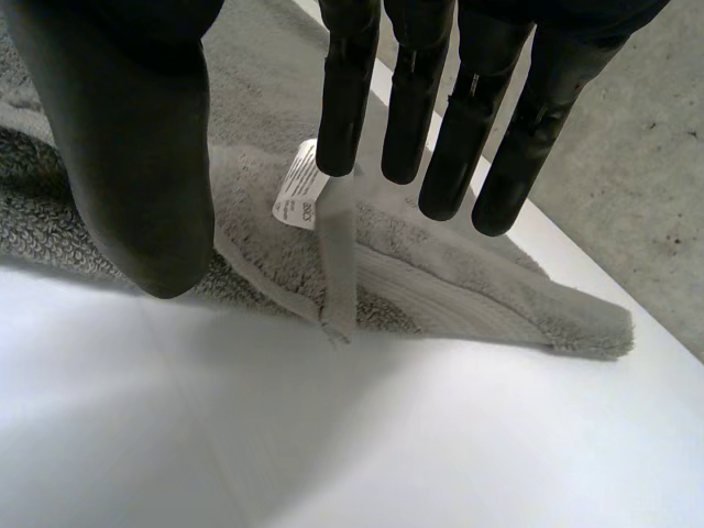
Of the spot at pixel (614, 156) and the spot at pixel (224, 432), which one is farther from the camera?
the spot at pixel (614, 156)
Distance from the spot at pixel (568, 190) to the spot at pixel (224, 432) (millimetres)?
511 millimeters
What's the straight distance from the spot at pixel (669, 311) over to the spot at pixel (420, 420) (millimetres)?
398 millimeters
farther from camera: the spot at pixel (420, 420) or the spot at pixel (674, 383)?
the spot at pixel (674, 383)
